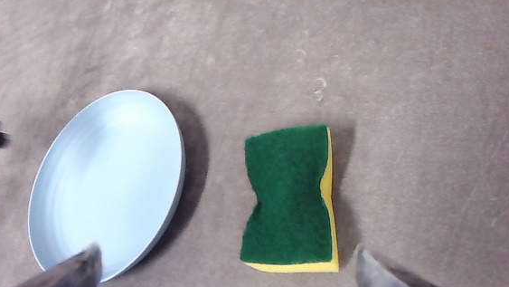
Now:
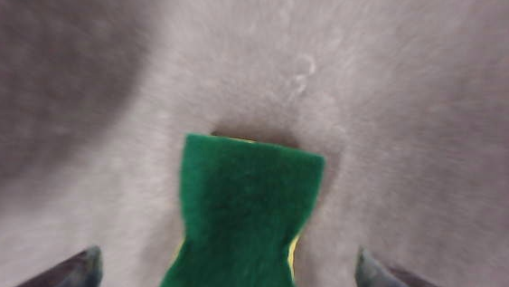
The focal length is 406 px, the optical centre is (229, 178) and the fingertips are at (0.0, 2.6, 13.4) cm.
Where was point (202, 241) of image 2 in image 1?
[263, 196]
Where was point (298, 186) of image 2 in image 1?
[313, 145]
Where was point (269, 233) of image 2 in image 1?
[300, 177]
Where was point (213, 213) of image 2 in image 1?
[265, 177]
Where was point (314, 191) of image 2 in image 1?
[324, 146]
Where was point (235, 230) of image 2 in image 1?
[278, 181]
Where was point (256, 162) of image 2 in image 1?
[283, 139]
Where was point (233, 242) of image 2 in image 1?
[279, 188]
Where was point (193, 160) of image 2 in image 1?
[248, 152]
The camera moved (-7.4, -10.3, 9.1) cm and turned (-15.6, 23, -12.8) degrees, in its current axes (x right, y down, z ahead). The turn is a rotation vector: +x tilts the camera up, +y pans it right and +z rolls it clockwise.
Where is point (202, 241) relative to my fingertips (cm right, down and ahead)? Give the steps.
Same point in image 1: (263, 196)
Lens distortion: small
With the camera's turn undone = (263, 196) rotated by (15.6, -23, 12.8) degrees = (102, 70)
Disparity in y = 70 - 241 = -171 px
Pixels from centre = 70 - 178 = -108 px
Depth = (focal length * move down - pixels from centre * move ahead) / disparity = (406 * (-10.3) - (-108) * 9.1) / (-171) = (-4181.8 - (-982.8)) / (-171) = -3199 / (-171) = 18.7 cm
Right of the camera = (x - centre x) * depth / focal length = (202 - 229) * 18.7 / 406 = -1.2 cm
Down from the camera = (y - centre y) * depth / focal length = (241 - 178) * 18.7 / 406 = 2.9 cm
From the fingertips = (right, down, depth) - fingertips = (-1.2, 2.9, 18.7) - (0.0, 2.6, 13.4) = (-1.2, 0.3, 5.3) cm
Between the fingers? no
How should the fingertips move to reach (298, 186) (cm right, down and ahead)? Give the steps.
Same point in image 1: (313, 145)
Lens distortion: small
With the camera's turn undone = (313, 145) rotated by (15.6, -23, 12.8) degrees = (167, 30)
Disparity in y = 30 - 186 = -156 px
Pixels from centre = 30 - 178 = -148 px
Depth = (focal length * move down - pixels from centre * move ahead) / disparity = (406 * (-10.3) - (-148) * 9.1) / (-156) = (-4181.8 - (-1346.8)) / (-156) = -2835 / (-156) = 18.2 cm
Right of the camera = (x - centre x) * depth / focal length = (298 - 229) * 18.2 / 406 = 3.1 cm
Down from the camera = (y - centre y) * depth / focal length = (186 - 178) * 18.2 / 406 = 0.4 cm
From the fingertips = (right, down, depth) - fingertips = (3.1, 0.4, 18.2) - (0.0, 2.6, 13.4) = (3.1, -2.2, 4.8) cm
Between the fingers? no
